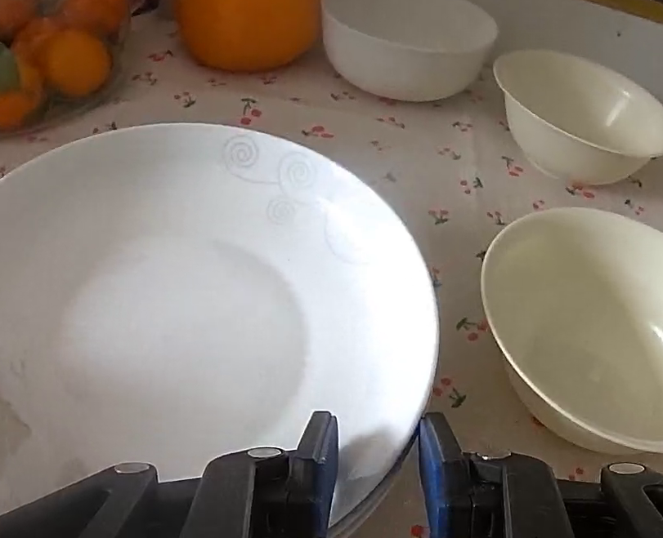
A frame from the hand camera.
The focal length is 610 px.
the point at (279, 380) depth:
0.180 m.
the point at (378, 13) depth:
0.380 m.
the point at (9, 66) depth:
0.275 m.
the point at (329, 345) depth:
0.187 m.
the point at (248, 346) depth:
0.198 m.
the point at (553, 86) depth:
0.353 m.
